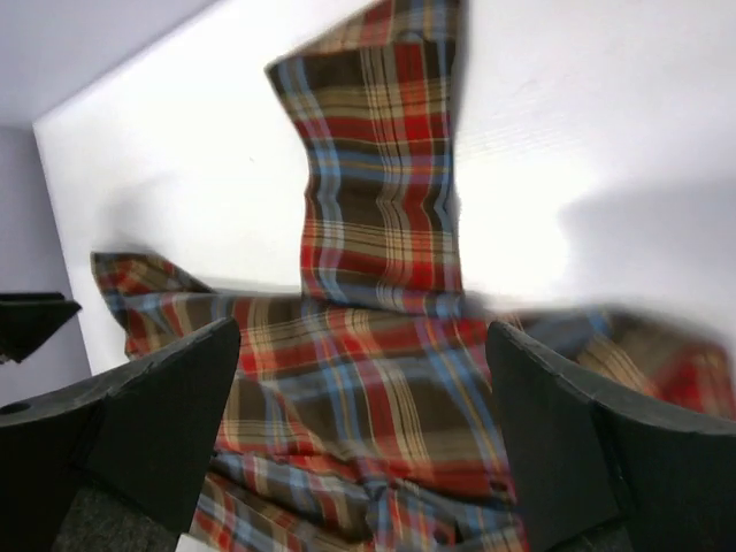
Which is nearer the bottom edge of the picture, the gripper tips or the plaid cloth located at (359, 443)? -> the plaid cloth located at (359, 443)
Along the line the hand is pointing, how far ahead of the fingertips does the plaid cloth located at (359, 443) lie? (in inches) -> 2.1 in
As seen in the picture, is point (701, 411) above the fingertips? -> no
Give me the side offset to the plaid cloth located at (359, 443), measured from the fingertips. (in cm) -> 1.1 cm left
